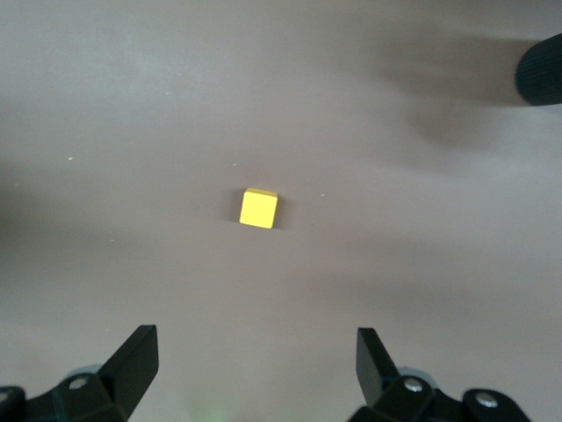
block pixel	column 260, row 208
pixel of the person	Person not found
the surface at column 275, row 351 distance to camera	0.616m
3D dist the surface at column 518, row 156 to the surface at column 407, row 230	0.210m
